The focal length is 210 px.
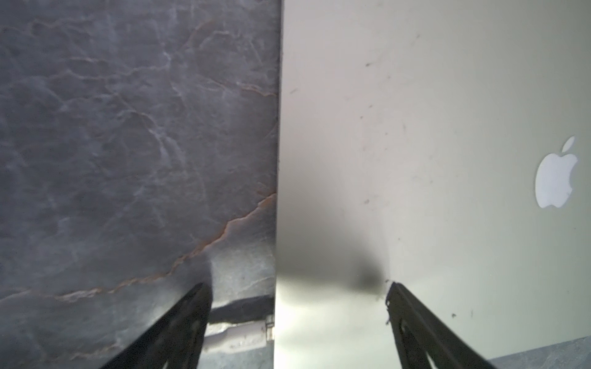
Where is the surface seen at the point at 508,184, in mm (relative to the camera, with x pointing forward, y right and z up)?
(105, 109, -1)

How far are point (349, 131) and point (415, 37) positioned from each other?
1.82 inches

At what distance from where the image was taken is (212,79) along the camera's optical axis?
8.1 cm

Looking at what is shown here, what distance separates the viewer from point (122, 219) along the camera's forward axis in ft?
0.266

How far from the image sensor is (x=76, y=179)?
76 mm

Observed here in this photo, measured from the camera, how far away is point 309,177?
0.299 feet

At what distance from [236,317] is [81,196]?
7.8cm

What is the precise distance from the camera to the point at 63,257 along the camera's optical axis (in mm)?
79

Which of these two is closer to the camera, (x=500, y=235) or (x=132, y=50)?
(x=132, y=50)

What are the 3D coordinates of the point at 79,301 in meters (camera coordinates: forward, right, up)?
(0.082, -0.086, -0.045)

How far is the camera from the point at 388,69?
0.088 metres

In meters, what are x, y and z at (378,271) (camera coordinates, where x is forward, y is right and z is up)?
(0.101, 0.041, -0.041)

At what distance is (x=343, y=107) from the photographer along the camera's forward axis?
0.088 metres

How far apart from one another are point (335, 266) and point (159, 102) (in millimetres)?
98

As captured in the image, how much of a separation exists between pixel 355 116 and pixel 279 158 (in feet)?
0.119

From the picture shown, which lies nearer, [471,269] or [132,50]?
[132,50]

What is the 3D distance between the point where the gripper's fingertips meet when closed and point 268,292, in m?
0.014

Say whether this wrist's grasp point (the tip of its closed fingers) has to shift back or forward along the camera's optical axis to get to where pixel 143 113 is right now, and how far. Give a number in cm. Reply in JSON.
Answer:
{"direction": "back", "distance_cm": 1.8}

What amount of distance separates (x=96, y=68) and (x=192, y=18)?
0.122 ft

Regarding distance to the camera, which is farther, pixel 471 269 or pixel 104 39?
pixel 471 269

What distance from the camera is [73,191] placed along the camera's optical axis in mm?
76

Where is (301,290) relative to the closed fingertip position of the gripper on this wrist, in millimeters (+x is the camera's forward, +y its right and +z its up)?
(2, 2, 3)

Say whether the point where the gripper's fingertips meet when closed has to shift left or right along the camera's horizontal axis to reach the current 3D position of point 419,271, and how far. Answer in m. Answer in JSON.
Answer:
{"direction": "right", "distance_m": 0.062}

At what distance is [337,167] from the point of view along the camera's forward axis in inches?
3.60

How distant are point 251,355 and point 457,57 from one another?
16.2cm
